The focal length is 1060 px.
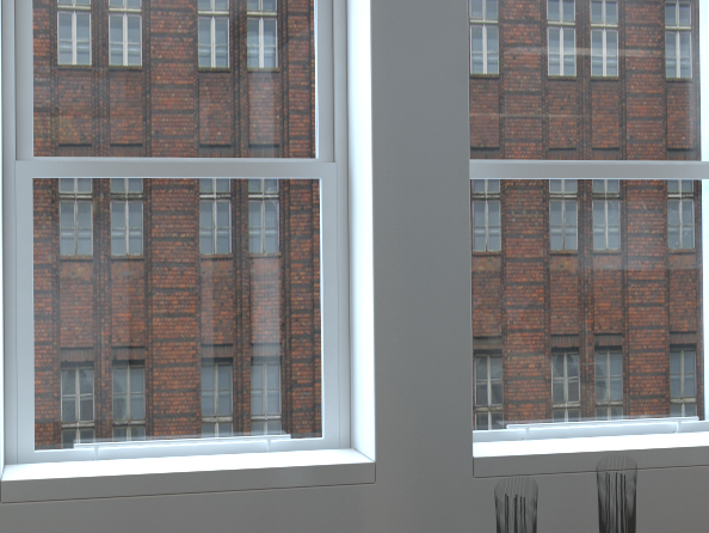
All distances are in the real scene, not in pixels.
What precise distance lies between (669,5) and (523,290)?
1.45m

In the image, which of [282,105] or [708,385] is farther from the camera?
[708,385]

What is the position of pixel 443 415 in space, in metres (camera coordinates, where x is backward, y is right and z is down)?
(-4.16, 0.34, 0.57)

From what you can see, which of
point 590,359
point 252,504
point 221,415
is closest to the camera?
point 252,504

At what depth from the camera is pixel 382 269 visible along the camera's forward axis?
13.4 ft

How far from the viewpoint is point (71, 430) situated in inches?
161

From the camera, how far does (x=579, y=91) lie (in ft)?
15.5

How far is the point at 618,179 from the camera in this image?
15.5ft

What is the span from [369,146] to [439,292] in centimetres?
63

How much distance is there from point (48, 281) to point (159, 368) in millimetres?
559

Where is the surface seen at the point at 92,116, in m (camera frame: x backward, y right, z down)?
(-4.13, -1.04, -0.60)

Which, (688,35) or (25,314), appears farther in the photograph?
(688,35)

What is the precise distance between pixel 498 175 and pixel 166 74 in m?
1.46

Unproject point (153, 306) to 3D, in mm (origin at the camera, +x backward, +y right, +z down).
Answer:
(-4171, -801, 160)

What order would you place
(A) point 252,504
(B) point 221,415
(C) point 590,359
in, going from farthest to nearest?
1. (C) point 590,359
2. (B) point 221,415
3. (A) point 252,504

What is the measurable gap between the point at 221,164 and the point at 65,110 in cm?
66

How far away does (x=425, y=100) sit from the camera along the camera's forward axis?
4122mm

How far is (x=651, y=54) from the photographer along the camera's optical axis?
4.81 metres

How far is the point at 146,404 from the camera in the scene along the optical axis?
4168 mm

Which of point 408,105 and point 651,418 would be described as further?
point 651,418

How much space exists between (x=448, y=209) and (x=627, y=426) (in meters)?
1.36

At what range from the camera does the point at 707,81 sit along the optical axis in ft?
16.0

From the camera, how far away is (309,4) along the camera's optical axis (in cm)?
437
